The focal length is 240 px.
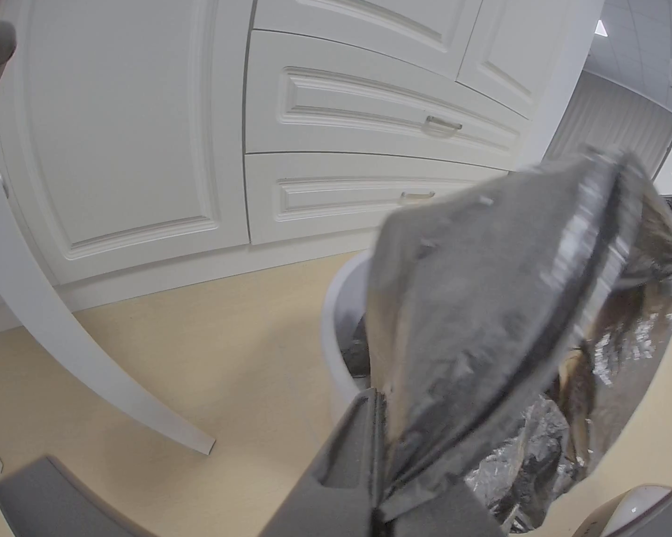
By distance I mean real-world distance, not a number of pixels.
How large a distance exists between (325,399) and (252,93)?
18.42 inches

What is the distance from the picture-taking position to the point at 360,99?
0.364 m

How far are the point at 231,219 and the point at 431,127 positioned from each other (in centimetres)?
44.2

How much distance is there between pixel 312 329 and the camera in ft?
1.480

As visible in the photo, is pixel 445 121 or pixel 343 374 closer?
pixel 343 374

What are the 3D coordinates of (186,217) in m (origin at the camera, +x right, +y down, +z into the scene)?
(-0.257, -0.086, 0.389)

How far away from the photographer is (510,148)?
1.924ft

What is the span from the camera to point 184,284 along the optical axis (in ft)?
1.572

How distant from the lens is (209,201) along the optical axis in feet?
1.279

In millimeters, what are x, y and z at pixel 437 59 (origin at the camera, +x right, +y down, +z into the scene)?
(174, -401, 345)

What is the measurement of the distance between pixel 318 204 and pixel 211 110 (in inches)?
10.17

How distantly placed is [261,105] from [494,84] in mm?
532

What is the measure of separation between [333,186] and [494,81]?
474 millimetres

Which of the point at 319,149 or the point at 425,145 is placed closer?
the point at 319,149

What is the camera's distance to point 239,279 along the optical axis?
1.711ft

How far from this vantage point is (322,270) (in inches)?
22.52

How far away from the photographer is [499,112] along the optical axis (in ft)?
1.561

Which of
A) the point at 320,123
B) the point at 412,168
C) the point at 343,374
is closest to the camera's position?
the point at 343,374

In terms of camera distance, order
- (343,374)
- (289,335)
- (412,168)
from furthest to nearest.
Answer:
(412,168) > (289,335) > (343,374)

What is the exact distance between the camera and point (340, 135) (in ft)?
1.319

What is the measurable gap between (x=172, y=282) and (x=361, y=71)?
0.524 meters

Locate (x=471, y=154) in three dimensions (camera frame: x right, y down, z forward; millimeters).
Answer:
(349, -309, 546)

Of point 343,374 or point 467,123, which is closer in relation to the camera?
point 343,374
